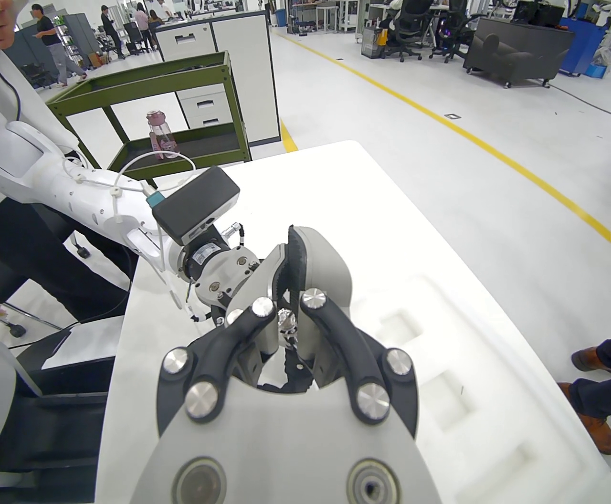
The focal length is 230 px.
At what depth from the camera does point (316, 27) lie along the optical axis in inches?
206.58

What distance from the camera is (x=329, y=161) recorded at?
61.5cm

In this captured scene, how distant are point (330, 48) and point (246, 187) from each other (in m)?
5.385

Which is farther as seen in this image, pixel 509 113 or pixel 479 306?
pixel 509 113

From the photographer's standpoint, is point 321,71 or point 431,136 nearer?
point 431,136

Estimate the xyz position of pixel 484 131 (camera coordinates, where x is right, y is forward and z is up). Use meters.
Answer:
(1.623, 1.787, 0.968)

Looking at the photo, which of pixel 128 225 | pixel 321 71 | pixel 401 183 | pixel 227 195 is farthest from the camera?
pixel 321 71

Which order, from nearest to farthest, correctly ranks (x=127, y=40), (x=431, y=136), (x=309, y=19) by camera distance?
(x=431, y=136) < (x=127, y=40) < (x=309, y=19)

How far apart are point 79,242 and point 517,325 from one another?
2.257 metres

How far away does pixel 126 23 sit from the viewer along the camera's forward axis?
4.221m

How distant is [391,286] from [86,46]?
7.168 metres

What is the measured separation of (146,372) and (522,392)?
49.1cm

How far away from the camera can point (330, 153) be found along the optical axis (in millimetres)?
640

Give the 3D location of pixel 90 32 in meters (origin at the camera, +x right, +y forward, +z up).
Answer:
(-4.144, 4.181, 4.428)

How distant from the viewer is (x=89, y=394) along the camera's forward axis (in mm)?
592

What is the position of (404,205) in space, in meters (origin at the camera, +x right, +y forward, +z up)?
(0.232, 0.470, 0.084)

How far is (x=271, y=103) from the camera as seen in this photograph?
1.864 meters

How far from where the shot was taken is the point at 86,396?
22.96 inches

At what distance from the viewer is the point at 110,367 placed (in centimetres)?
58.1

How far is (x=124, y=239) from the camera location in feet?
0.987

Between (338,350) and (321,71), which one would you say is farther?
(321,71)

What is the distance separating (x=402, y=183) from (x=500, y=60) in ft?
8.305

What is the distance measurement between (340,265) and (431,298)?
28.1 centimetres
